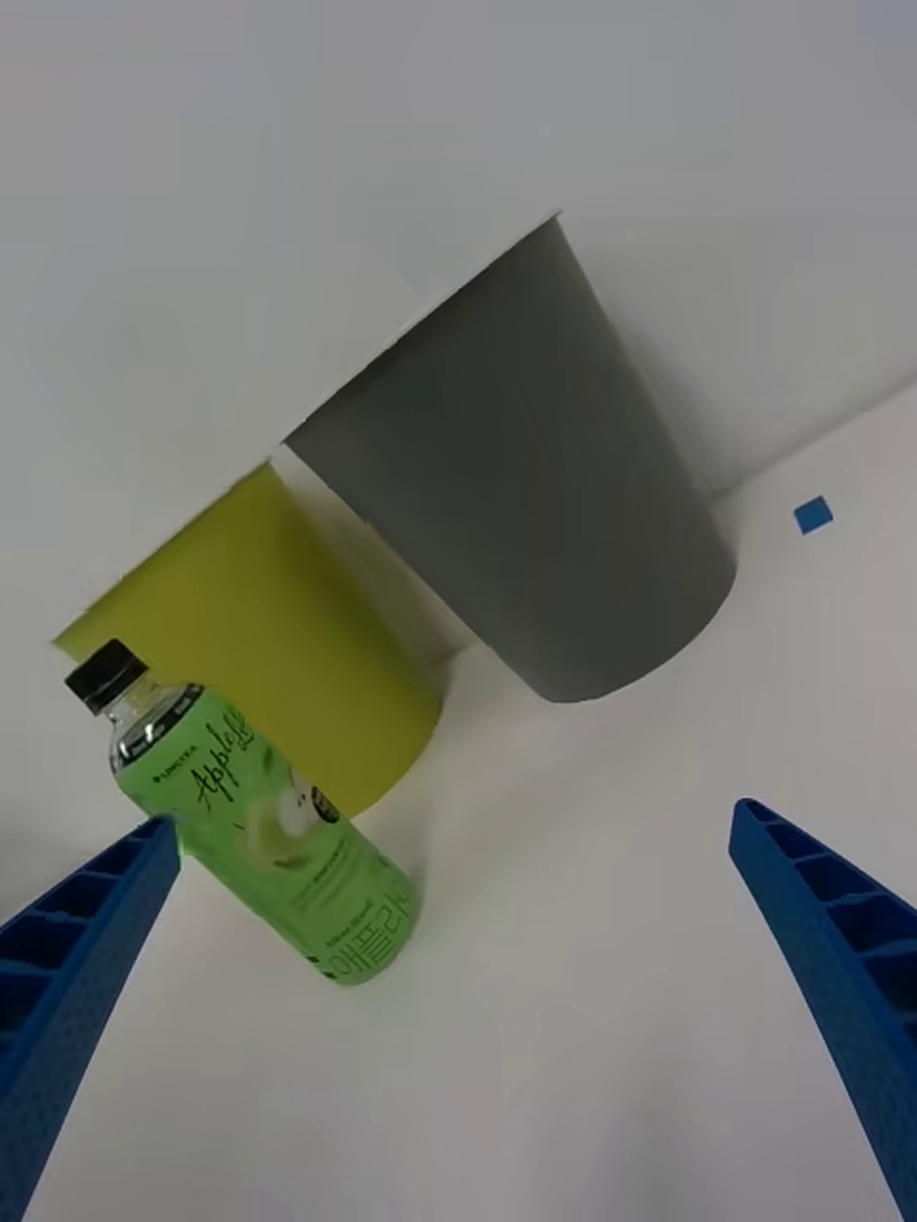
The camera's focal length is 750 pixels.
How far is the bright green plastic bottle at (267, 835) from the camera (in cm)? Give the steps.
Physical span ~ 20.6 cm
Opposite edges: (88, 660), (393, 958)
Span in the image = sqrt((393 - 88)**2 + (958 - 660)**2) = 426 px
Distance from the camera = focal length * physical span / span in the image = 750 * 20.6 / 426 = 36.3 cm
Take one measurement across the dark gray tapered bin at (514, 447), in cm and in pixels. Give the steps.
Physical span ~ 15.9 cm
Opposite edges: (430, 582), (650, 404)
Span in the image = sqrt((650 - 430)**2 + (582 - 404)**2) = 283 px
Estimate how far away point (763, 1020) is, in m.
0.230
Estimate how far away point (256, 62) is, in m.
0.470
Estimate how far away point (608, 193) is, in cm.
47.8
